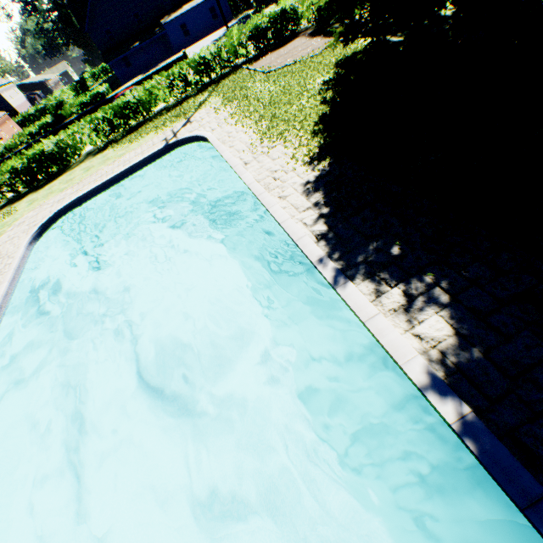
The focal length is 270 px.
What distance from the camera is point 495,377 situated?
11.1 ft

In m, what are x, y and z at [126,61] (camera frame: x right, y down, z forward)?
(-23.38, -33.93, 43.88)

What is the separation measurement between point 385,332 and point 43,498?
9594 mm

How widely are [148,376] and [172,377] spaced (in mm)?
967

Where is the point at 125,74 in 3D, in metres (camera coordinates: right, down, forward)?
(-24.11, -32.49, 44.72)

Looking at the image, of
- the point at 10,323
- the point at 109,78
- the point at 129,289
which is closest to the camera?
the point at 10,323

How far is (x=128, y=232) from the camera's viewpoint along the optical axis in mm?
16250

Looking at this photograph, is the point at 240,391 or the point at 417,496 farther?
the point at 240,391

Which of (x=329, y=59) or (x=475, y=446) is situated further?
(x=329, y=59)

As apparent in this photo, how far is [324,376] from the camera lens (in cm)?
637

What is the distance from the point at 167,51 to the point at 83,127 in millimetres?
38184

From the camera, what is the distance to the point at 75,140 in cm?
1861

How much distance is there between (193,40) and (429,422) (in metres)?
55.1

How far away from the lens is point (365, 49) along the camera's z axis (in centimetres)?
1223

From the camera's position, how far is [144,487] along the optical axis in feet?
20.6

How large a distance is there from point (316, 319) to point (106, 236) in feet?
46.4

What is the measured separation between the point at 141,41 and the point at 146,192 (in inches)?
1580

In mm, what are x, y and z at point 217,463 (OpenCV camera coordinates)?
(-1193, 4255, 6012)

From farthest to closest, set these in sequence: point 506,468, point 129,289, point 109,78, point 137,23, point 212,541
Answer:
point 109,78
point 137,23
point 129,289
point 212,541
point 506,468

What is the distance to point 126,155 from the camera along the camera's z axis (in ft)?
51.9

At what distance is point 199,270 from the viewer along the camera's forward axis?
36.3 ft

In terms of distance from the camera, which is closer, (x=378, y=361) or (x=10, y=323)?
(x=378, y=361)

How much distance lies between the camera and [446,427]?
11.9 ft
